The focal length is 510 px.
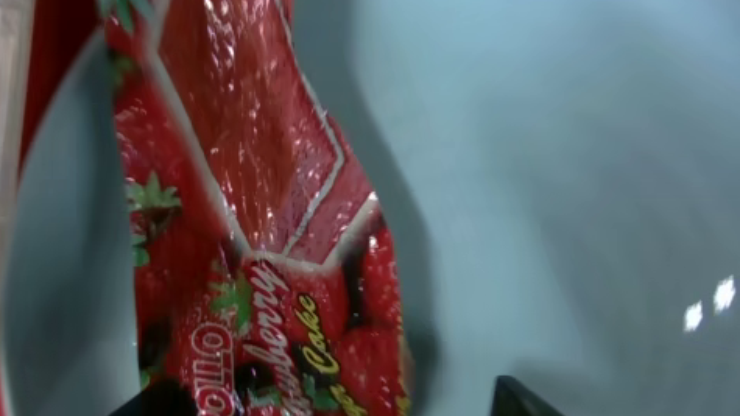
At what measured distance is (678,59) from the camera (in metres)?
0.107

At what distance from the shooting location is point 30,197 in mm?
98

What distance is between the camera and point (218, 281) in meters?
0.092

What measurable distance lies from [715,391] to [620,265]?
0.119 ft

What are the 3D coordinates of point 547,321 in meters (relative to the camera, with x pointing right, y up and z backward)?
(0.041, -0.026, -0.117)

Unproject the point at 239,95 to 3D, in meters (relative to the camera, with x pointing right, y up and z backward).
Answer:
(-0.025, 0.021, -0.094)

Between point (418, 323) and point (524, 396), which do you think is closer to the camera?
point (524, 396)

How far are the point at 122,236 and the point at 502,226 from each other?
84 mm

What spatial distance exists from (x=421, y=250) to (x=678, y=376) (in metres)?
0.066

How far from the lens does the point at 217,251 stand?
0.092 meters

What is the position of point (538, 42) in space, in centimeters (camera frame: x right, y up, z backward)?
(3.5, 3.5, -10.9)

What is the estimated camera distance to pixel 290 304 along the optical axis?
92 millimetres

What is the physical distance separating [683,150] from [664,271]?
0.027 meters

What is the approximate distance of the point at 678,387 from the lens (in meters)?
0.118

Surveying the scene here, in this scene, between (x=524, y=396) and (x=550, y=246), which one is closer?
(x=524, y=396)

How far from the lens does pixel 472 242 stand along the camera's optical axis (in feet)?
0.378

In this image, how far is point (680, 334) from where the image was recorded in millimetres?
117

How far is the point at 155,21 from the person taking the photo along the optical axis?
88 mm

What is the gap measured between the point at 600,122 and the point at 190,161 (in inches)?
3.38

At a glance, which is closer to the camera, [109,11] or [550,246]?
[109,11]

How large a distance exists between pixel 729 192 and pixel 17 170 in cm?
15.1
